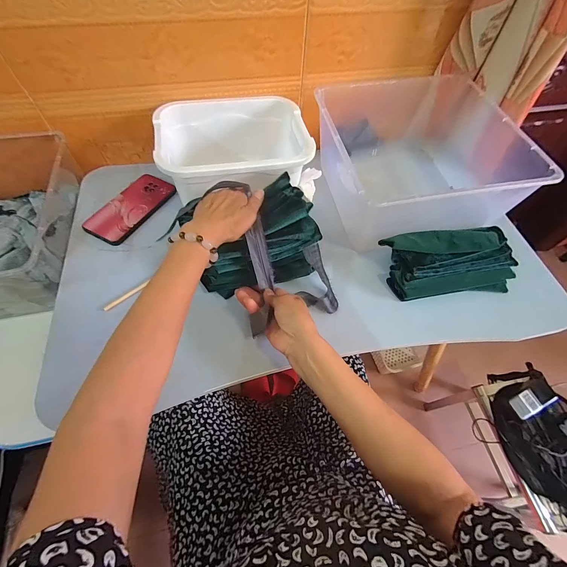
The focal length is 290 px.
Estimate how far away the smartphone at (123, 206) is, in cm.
52.2
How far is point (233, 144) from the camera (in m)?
0.48
